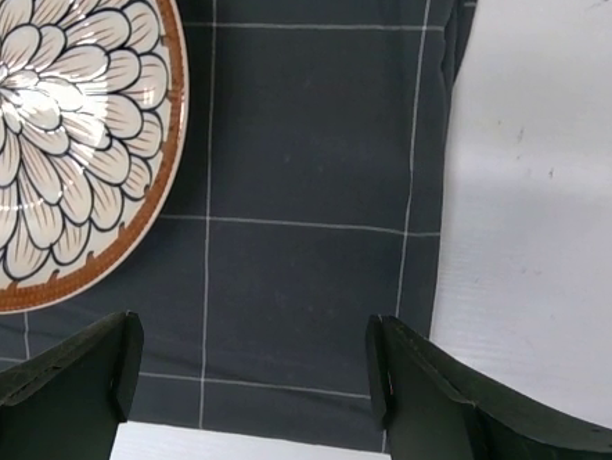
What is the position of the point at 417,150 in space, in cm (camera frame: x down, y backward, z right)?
(-3.5, -24.9, 4.9)

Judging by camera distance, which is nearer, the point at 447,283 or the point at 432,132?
the point at 432,132

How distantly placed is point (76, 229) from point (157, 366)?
8.3 centimetres

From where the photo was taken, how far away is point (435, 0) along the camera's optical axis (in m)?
0.234

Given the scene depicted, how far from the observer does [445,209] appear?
25.9 cm

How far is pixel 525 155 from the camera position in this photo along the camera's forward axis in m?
0.253

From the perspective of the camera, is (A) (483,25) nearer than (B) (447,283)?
Yes

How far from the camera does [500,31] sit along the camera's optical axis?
0.798ft

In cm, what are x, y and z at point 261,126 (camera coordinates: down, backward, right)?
(-4.7, -25.4, -2.1)

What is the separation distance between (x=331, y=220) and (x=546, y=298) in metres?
0.110

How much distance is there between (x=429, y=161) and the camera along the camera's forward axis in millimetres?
249

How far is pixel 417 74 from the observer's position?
24.0 cm

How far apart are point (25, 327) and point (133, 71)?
14.9 centimetres

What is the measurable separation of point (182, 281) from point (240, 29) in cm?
12.3

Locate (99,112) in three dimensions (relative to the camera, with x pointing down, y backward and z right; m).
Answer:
(-0.054, -0.249, -0.096)

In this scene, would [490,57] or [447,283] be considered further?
[447,283]

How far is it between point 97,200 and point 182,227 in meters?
0.042

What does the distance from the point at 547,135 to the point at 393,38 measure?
0.268 feet

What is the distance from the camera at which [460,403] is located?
8.5 centimetres

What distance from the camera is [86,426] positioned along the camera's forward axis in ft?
0.366

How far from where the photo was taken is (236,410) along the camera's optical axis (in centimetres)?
28.3
